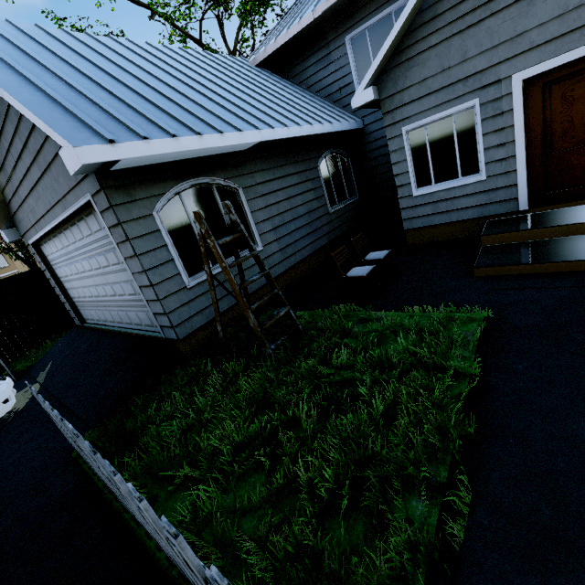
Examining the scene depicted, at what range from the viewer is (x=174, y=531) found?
1.28 m

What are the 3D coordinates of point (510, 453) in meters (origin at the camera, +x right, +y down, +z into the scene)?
(1.56, 1.15, 2.09)

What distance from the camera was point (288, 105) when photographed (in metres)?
7.64

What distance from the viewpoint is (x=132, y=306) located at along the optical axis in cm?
577

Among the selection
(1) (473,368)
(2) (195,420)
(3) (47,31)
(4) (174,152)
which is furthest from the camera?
(3) (47,31)

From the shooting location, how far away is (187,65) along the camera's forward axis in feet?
23.5

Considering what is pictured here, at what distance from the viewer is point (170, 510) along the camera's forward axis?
8.64 feet

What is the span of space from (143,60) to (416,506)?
8997 millimetres

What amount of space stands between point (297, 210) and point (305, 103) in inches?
138

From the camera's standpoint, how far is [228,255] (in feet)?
18.9

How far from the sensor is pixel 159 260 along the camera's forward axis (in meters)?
4.64

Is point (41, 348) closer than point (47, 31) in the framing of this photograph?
No

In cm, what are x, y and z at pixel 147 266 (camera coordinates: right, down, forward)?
(-223, -40, 450)

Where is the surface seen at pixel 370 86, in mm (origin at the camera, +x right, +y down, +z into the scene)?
(1599, -4217, 5984)

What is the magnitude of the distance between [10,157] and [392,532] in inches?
328

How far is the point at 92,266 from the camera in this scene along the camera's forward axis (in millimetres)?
6074

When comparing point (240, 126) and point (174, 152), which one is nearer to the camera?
point (174, 152)

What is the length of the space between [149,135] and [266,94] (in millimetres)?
4930

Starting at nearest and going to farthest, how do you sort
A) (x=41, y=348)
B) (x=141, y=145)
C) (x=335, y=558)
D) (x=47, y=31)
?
(x=335, y=558) → (x=141, y=145) → (x=47, y=31) → (x=41, y=348)

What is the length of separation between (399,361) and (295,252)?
4428mm

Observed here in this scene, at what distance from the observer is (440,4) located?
4914mm

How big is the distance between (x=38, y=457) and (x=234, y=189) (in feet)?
17.3

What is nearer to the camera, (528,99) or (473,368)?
(473,368)
